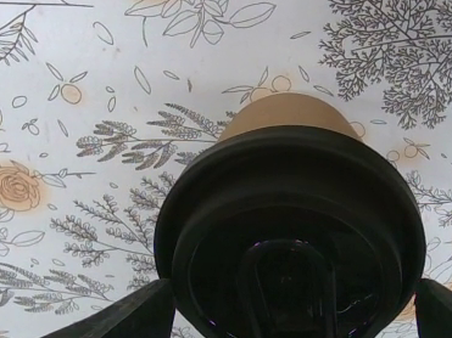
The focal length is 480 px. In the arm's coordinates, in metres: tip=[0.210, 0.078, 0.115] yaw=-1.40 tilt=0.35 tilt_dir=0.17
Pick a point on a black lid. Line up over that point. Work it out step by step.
Black lid: pixel (290, 242)
Where the gripper would land: (293, 290)
Offset right in the image ≈ 0.000 m
Offset up in the image ≈ 0.021 m
Image right, in the arm's axes = (cos(yaw), sin(yaw)) = (cos(-1.40), sin(-1.40)) = (0.170, -0.985)
Image up, in the arm's axes = (-sin(yaw), cos(yaw)) = (0.985, 0.170)
Move = offset right × image right + offset up × image up = 0.000 × (0.170, -0.985) + 0.021 × (0.985, 0.170) = (0.021, 0.004) m
New position = tip + move = (0.210, 0.078) + (0.021, 0.004) = (0.231, 0.082) m
Length of the move = √(0.021² + 0.004²) = 0.021 m
Already lined up (within 0.02 m)? 0.021 ≥ 0.02, so no
